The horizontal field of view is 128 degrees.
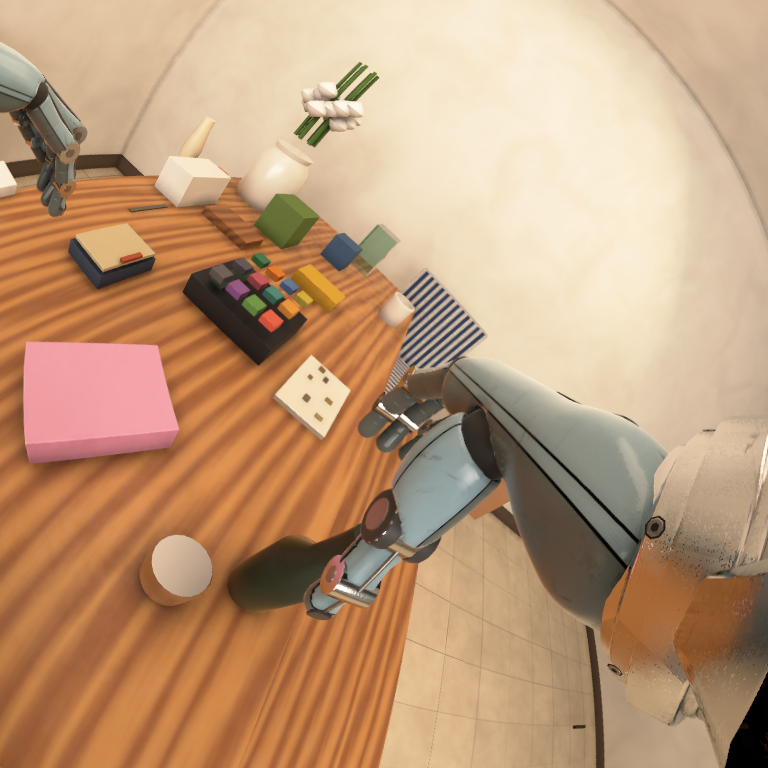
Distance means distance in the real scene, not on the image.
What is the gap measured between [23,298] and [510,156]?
6.319 feet

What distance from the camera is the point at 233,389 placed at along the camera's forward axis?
0.545 meters

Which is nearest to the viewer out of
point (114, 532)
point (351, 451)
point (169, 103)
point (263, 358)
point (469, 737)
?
point (114, 532)

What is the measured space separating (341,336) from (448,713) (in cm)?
173.9

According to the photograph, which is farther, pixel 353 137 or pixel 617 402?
pixel 617 402

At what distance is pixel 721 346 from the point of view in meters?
1.535

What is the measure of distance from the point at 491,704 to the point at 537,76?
10.990 feet

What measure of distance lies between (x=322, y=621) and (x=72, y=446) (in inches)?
24.76

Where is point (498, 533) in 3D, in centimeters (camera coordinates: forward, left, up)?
(242.0, -89.7, -117.1)

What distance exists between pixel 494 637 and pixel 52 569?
86.96 inches

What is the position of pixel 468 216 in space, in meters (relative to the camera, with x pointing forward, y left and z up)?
(1.609, -0.440, 0.872)

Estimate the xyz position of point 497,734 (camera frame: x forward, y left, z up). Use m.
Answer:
(1.086, -0.613, -1.893)

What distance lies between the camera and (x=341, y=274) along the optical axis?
1.212 m

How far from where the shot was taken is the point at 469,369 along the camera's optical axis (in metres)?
0.133

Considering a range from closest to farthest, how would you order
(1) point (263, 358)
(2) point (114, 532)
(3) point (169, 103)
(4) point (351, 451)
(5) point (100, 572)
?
(5) point (100, 572)
(2) point (114, 532)
(1) point (263, 358)
(4) point (351, 451)
(3) point (169, 103)

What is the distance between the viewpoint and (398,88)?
1.328m

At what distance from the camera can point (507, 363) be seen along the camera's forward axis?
1.949 m

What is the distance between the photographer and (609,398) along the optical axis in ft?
6.255

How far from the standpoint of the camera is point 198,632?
0.897 feet

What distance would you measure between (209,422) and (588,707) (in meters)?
3.582

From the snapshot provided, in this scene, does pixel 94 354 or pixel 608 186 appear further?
pixel 608 186

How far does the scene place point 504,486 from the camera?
4.956 ft

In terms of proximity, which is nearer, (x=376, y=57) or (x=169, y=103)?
(x=376, y=57)
